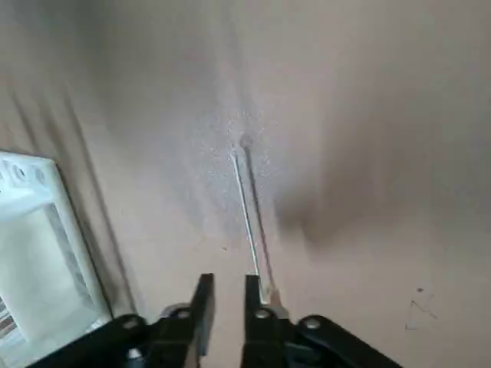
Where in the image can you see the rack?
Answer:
(31, 246)
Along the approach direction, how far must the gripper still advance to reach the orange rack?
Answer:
Not in frame
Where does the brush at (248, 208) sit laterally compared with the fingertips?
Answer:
0.9 cm to the right
